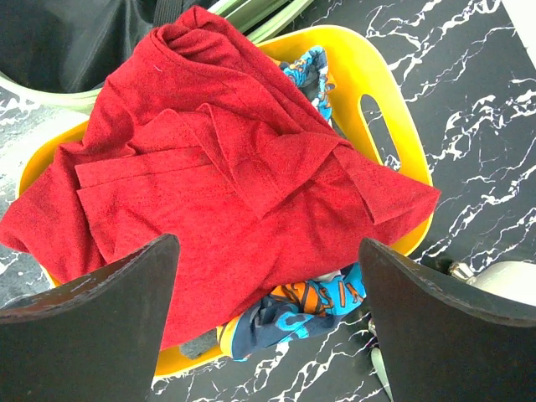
From the jaws, the tray near x=385, y=93 is off to the right as seen in the photo.
The red shirt near x=208, y=159 sits, compared with the blue-and-orange patterned cloth near x=311, y=306, to the left in the photo.
Toward the blue-and-orange patterned cloth near x=311, y=306, the red shirt near x=208, y=159 must move in the image in this vertical direction: down.
the on-screen vertical direction for getting the red shirt near x=208, y=159 to the tray near x=385, y=93 is up
